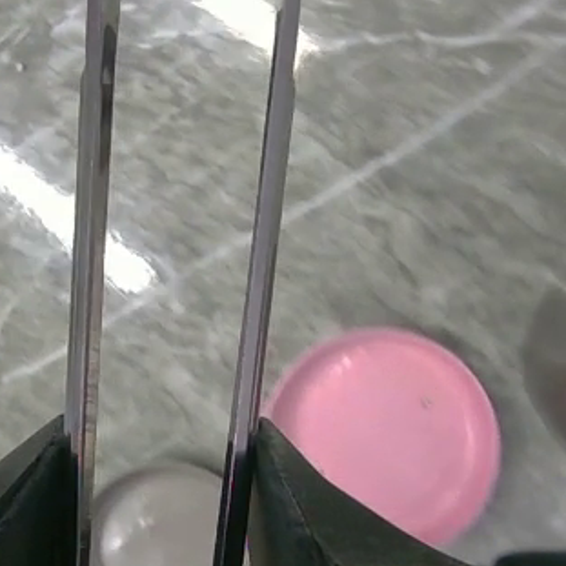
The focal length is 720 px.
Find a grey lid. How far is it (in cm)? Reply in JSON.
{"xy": [148, 563], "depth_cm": 42.0}
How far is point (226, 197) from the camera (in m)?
0.368
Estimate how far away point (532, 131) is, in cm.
32.7
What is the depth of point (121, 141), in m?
0.374
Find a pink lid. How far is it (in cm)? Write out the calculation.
Pixel: (384, 426)
Opposite edges: (300, 357), (494, 486)
Size in the image = sqrt((494 - 300)^2 + (486 - 357)^2) = 233 px
Physical size ≈ 11.1 cm
Depth = focal length * physical size / size in the image = 720 * 11.1 / 233 = 34.3 cm
